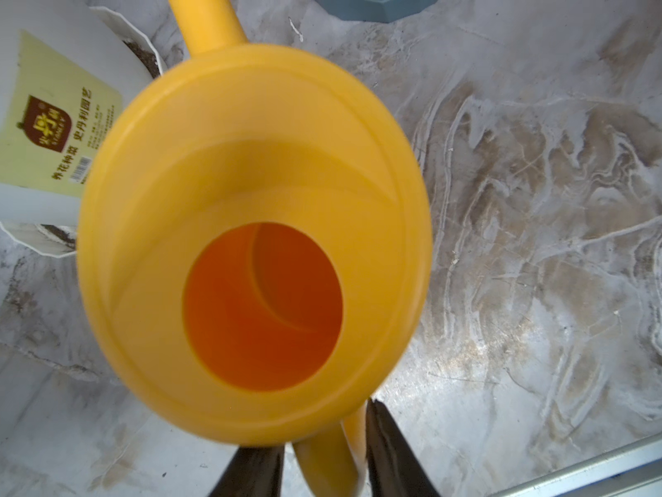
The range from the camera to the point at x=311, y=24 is 192 millimetres.
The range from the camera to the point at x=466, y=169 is 175 millimetres.
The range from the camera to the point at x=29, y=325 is 214 millimetres.
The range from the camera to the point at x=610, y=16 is 168 millimetres.
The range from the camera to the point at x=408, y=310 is 63 millimetres.
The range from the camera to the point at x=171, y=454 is 193 millimetres.
